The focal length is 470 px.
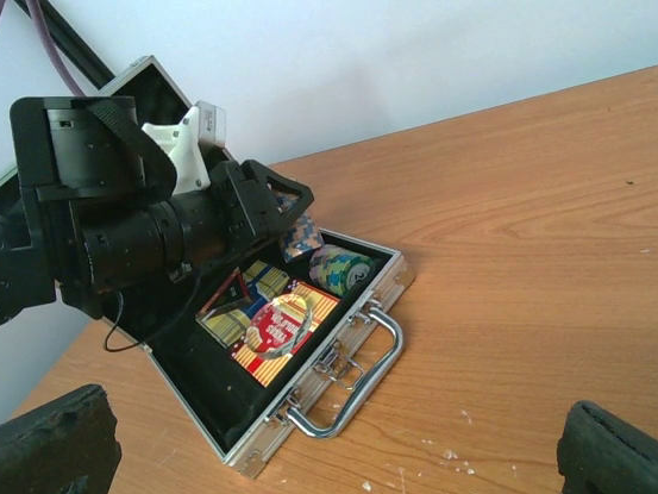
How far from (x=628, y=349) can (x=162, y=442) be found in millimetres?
378

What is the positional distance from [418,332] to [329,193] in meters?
0.275

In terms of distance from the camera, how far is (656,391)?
23.6 cm

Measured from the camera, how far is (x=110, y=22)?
705mm

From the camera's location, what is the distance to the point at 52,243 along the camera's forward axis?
27.6 centimetres

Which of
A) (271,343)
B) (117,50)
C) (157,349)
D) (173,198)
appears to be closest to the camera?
(173,198)

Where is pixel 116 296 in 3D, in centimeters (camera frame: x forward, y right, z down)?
(43.8, -20.0, 4.7)

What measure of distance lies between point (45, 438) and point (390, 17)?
1.770 ft

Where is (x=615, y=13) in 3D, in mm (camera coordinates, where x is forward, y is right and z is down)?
(425, 265, -215)

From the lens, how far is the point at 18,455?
0.069 metres

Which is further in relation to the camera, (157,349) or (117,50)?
(117,50)

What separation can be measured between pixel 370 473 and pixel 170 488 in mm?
183

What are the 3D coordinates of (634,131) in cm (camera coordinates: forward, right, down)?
(37.4, 24.9, -9.4)

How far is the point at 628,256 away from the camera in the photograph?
29.9 cm

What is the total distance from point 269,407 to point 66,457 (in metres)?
0.262

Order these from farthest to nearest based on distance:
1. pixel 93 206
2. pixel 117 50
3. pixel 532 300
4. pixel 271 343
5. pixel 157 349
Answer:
1. pixel 117 50
2. pixel 157 349
3. pixel 271 343
4. pixel 532 300
5. pixel 93 206

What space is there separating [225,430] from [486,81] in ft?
1.482

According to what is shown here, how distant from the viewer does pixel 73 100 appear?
0.274m

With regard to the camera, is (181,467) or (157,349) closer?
(181,467)

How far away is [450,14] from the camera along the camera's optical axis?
48.8 cm

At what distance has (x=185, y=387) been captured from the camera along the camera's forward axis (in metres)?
0.409

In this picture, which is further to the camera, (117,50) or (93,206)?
(117,50)

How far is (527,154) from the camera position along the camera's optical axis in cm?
42.7
